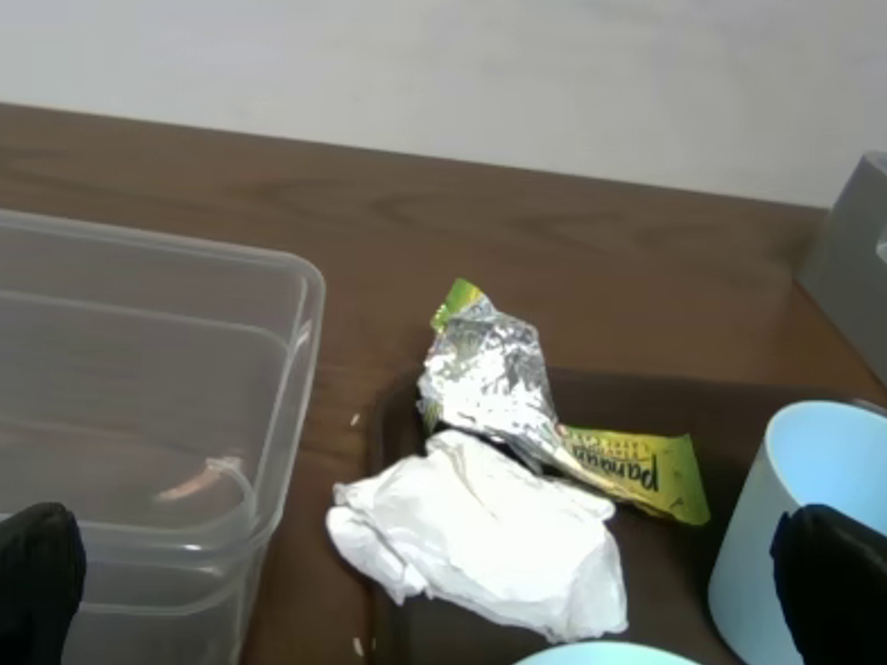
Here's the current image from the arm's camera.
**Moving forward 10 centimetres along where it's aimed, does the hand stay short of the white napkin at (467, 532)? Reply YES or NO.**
YES

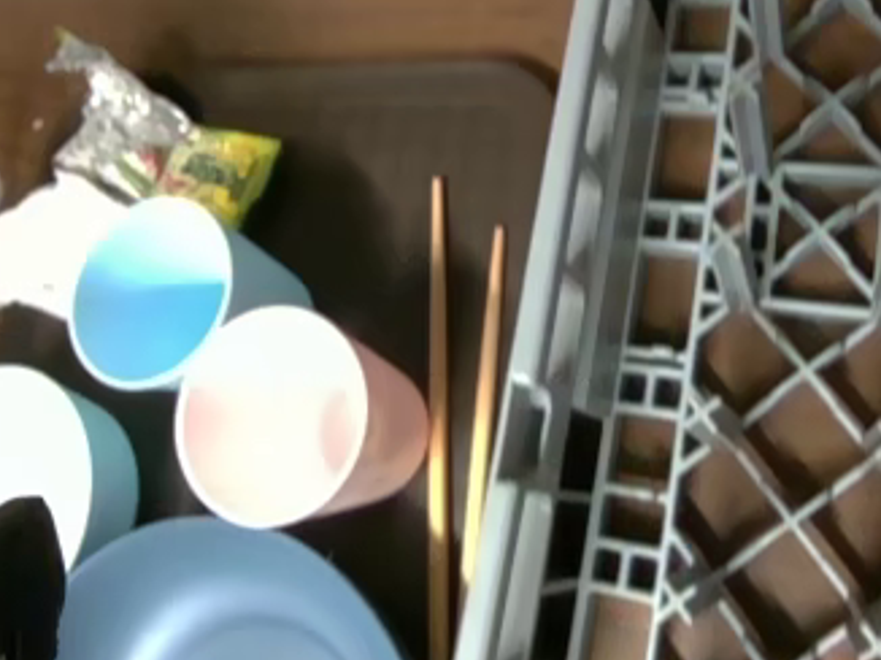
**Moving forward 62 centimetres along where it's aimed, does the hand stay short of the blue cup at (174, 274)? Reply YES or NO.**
NO

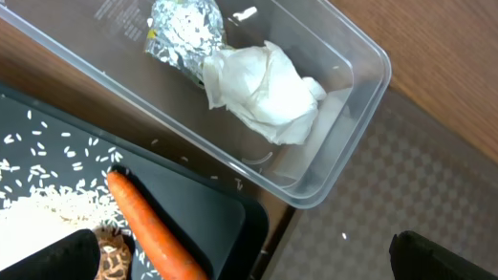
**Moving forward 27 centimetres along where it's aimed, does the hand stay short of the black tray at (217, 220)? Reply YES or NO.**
NO

